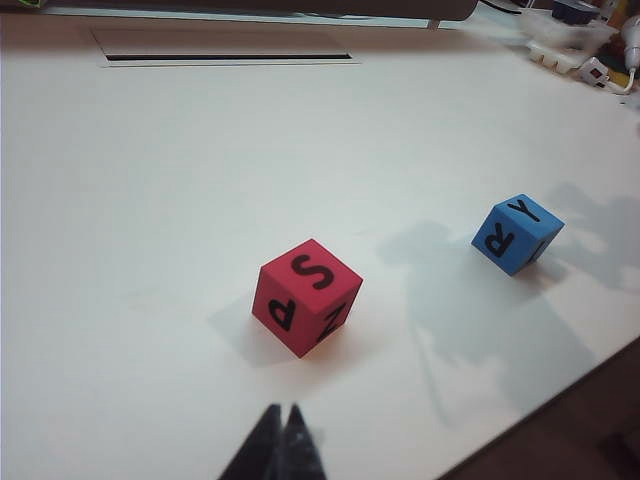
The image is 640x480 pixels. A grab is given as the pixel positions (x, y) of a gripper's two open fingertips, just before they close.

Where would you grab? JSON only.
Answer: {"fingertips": [[481, 212], [551, 265]]}

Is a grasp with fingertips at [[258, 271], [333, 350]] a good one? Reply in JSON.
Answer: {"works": true}

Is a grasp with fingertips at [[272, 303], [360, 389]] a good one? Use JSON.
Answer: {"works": false, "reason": "finger_hits_object"}

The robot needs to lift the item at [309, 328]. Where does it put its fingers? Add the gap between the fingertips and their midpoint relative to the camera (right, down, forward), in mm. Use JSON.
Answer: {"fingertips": [[249, 280], [361, 304]], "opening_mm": 87, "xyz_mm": [-17, 39, 341]}

